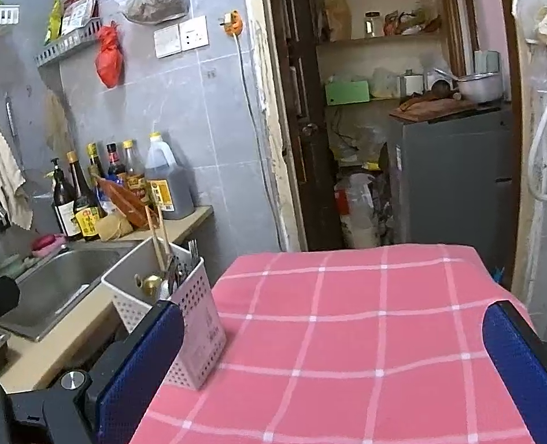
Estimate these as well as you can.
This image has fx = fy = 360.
the spot at pixel x=350, y=89 distance from viewpoint: 188.7cm
the spot at pixel x=350, y=323 distance from viewpoint: 47.5cm
the spot at pixel x=350, y=323–the spot at pixel x=324, y=173 distance: 135.4cm
